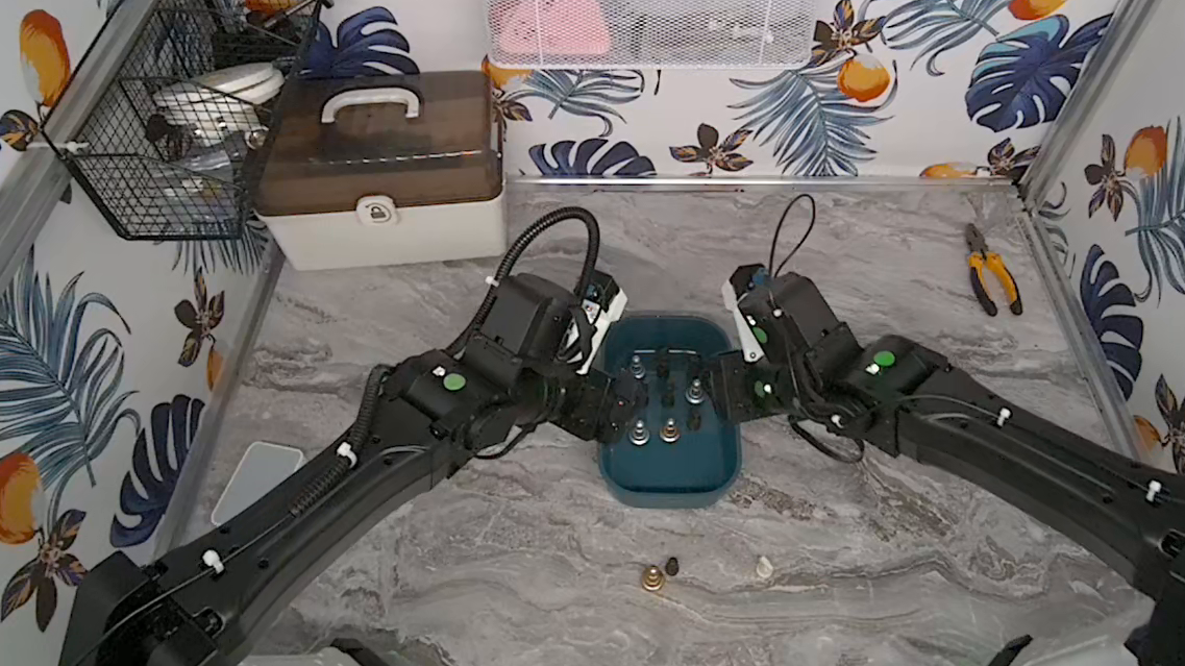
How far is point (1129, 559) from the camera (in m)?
0.46
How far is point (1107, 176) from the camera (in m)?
1.09
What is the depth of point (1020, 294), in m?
1.10
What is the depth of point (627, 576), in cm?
86.2
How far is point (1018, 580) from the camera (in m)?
0.86
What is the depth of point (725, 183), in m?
1.28
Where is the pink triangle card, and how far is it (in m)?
(559, 16), 0.889 m
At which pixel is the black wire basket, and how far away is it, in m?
(162, 121), 0.853 m
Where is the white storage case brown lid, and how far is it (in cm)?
(374, 168), 104.1 cm
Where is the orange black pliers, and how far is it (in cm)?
(983, 263), 113.4 cm
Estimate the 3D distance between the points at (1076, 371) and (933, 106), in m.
0.42
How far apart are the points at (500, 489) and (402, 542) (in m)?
0.12
